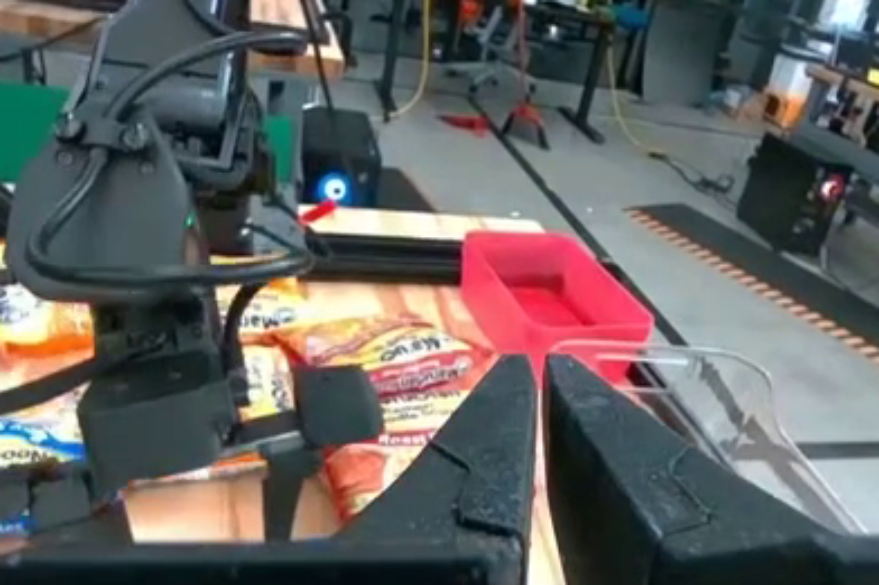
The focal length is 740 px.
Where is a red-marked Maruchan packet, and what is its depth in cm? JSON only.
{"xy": [413, 359], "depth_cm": 56.2}
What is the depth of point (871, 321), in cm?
305.2
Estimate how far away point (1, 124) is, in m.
1.461
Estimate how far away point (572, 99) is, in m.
5.206
